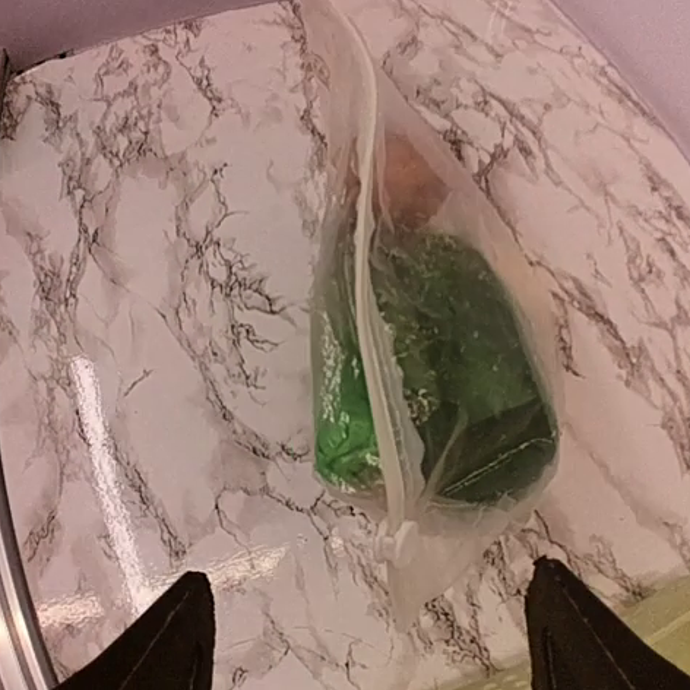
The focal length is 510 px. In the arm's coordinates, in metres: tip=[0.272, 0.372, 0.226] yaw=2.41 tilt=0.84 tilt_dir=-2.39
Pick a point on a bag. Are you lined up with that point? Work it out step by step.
Bag: at (436, 426)
Where the gripper would land, going straight down: (332, 558)
Offset right in the picture ≈ 0.029 m
Offset up in the picture ≈ 0.047 m
Picture right, in the arm's axes = (cos(yaw), sin(yaw)) = (cos(2.41), sin(2.41)) = (-0.744, 0.668)
Picture up, in the arm's axes = (-sin(yaw), cos(yaw)) = (-0.668, -0.744)
Move = offset right · picture right + offset up · picture up = 0.029 · (-0.744, 0.668) + 0.047 · (-0.668, -0.744) = (-0.053, -0.016) m
Target = tip + move = (0.272, 0.372) + (-0.053, -0.016) = (0.219, 0.356) m
Length of the move = √((-0.053)² + (-0.016)²) = 0.055 m
Lined up (within 0.02 m)? 0.055 ≥ 0.02, so no
